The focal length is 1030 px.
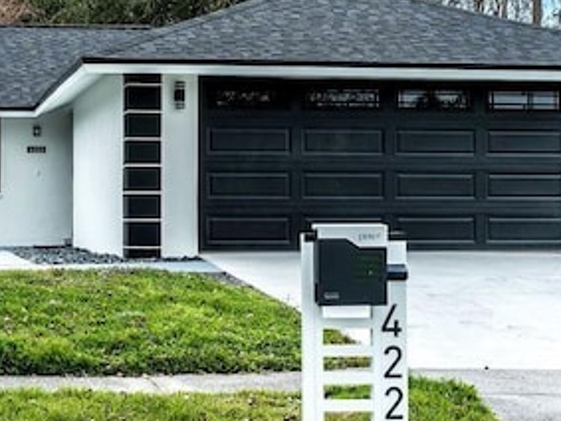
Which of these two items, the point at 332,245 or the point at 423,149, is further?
the point at 423,149

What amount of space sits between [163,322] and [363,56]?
20.0 feet

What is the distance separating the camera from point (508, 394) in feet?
20.6

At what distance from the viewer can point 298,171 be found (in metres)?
13.1

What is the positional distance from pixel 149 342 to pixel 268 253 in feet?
19.9

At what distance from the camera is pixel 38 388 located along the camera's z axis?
5.90 meters

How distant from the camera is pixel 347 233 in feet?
13.7

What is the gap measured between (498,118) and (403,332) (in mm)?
9867

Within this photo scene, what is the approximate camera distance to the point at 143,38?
12.8 m

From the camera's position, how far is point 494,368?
709 cm

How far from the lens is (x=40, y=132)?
17.3 m

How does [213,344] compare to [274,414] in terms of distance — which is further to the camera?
[213,344]

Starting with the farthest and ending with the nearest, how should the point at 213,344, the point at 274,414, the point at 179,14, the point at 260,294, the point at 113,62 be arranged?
1. the point at 179,14
2. the point at 113,62
3. the point at 260,294
4. the point at 213,344
5. the point at 274,414

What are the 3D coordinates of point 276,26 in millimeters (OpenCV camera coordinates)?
(-48, -2435, 13630)

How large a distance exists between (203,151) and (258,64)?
4.46 feet

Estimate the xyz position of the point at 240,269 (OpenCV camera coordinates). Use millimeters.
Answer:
(-445, 645, 11516)

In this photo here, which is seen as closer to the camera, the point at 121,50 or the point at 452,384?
the point at 452,384

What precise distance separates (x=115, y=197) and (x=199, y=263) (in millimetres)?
1528

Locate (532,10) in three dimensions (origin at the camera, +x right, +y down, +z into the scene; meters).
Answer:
(7.37, -5.89, 31.03)

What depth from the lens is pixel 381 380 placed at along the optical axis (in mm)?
4278

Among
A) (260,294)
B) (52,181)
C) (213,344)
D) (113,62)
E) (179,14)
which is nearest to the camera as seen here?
(213,344)

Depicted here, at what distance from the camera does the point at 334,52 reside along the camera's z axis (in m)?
12.8

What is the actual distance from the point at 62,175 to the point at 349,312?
13.8m
